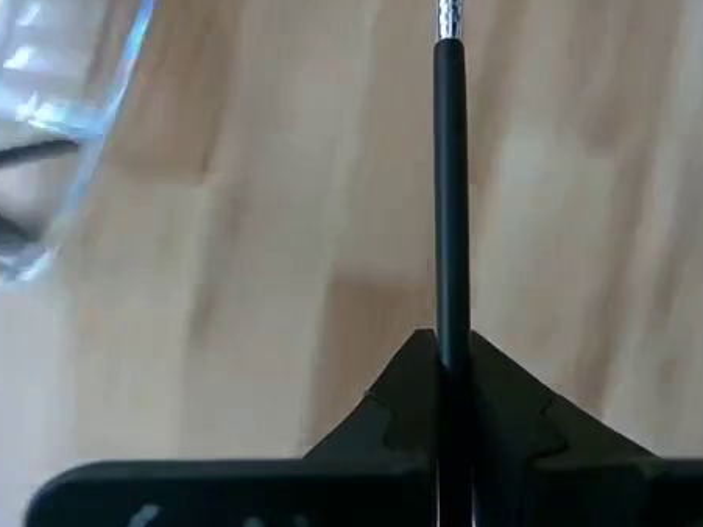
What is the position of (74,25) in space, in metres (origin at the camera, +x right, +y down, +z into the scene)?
(-0.088, -0.076, 0.171)

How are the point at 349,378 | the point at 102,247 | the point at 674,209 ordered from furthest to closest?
the point at 102,247 > the point at 349,378 > the point at 674,209

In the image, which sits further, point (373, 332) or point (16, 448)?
point (16, 448)

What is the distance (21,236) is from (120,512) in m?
0.17

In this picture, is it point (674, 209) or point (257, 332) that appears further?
point (257, 332)

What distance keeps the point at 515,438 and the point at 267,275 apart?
10.8 centimetres

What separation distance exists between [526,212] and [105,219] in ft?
0.43

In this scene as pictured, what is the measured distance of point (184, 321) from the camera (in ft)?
0.55

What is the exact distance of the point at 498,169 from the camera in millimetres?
139

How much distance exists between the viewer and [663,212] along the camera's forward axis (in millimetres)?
128

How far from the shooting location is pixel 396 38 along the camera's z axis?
0.475 feet

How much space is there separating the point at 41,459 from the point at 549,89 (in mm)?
203

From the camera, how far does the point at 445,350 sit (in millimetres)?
90

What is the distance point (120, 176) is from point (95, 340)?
54 mm

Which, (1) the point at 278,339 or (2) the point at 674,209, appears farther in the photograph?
(1) the point at 278,339

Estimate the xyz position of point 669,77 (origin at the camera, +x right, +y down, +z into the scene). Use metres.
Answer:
(0.085, -0.050, 0.126)

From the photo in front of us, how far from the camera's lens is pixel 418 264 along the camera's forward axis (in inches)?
5.74

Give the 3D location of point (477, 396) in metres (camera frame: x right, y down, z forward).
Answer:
(0.020, 0.021, 0.078)

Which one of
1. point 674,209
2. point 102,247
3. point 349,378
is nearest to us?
point 674,209

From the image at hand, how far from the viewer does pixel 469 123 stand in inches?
5.53

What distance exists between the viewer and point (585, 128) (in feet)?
0.43

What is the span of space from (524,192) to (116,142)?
0.13m

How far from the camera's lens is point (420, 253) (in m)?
0.15
